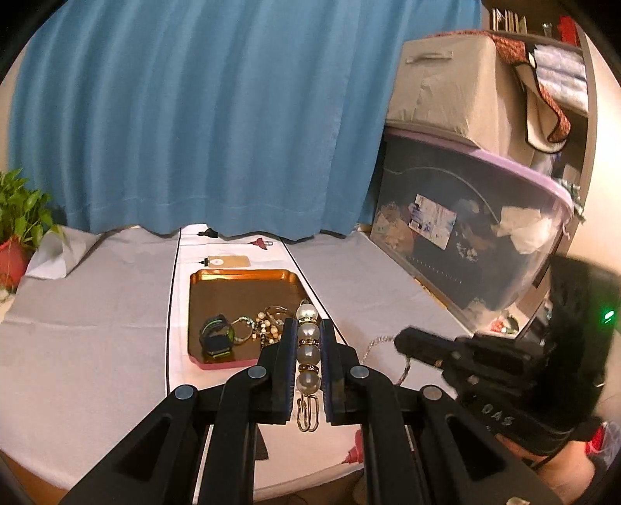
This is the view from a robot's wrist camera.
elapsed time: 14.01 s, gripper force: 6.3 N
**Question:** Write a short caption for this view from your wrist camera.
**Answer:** Gripper holding pearly beads above a jewellery tray

**Question:** please estimate depth for the blue curtain at (202,116)
**Answer:** 52.0 cm

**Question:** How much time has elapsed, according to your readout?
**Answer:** 14.01 s

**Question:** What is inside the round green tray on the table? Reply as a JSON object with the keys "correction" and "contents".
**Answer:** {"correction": "The tray is not round and green; it is rectangular and copper or bronze coloured.", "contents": "a dark watch and some bracelet-like jewellery"}

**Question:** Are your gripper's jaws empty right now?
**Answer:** No, they hold a beaded item.

